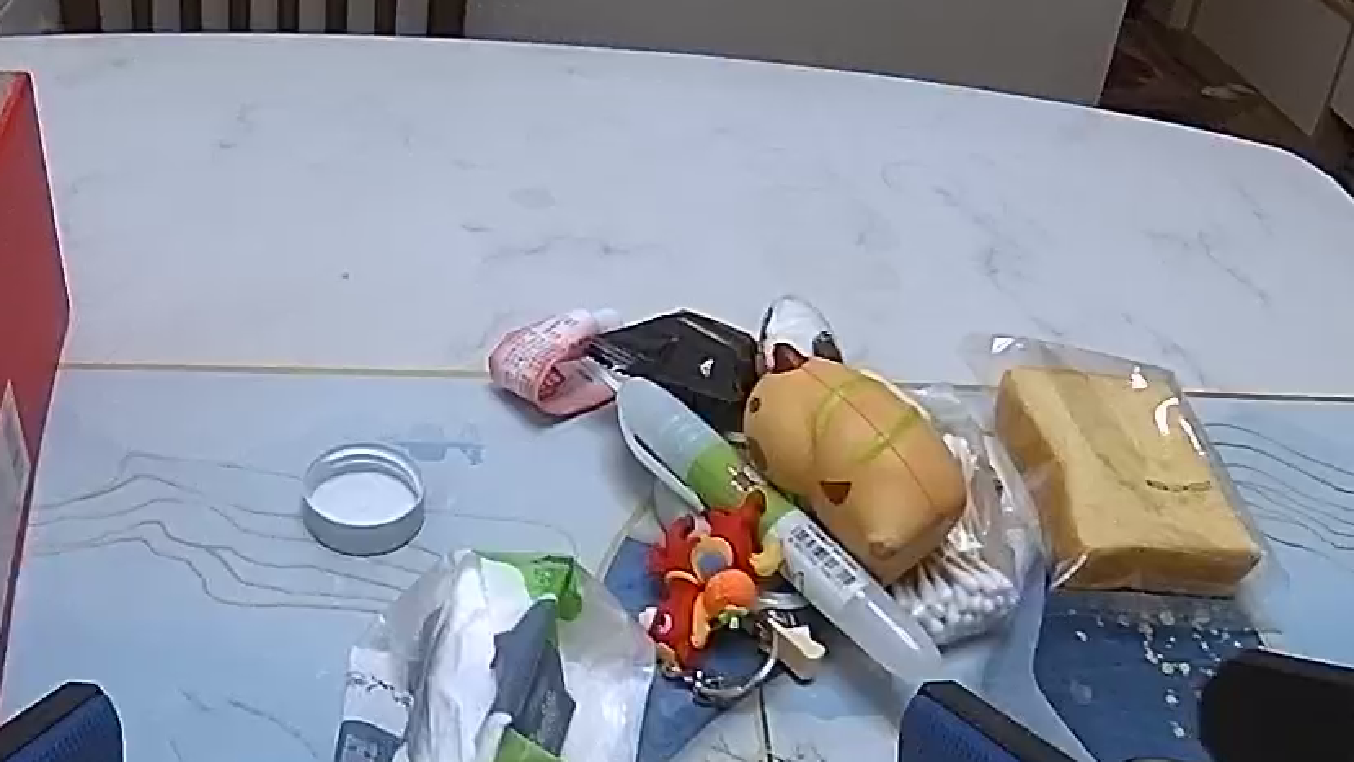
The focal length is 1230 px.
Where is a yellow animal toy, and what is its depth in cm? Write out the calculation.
Position in the image: (850, 457)
Edges: (809, 512), (908, 400)
Apparent size = sqrt((908 - 809)^2 + (512 - 400)^2) = 149 px
Physical size: about 4.4 cm
Distance from the camera = focal length * physical size / apparent size = 1230 * 4.4 / 149 = 36.3 cm
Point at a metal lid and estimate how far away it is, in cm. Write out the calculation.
Position in the image: (366, 493)
Edges: (302, 499), (424, 499)
Apparent size = 424 - 302 = 122 px
Physical size: about 4.1 cm
Distance from the camera = focal length * physical size / apparent size = 1230 * 4.1 / 122 = 41.3 cm
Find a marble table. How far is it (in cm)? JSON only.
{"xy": [690, 160], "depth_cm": 60.1}
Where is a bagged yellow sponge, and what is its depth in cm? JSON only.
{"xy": [1118, 470], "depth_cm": 39.9}
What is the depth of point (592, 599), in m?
0.324
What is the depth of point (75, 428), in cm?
42.0
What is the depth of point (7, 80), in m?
0.402
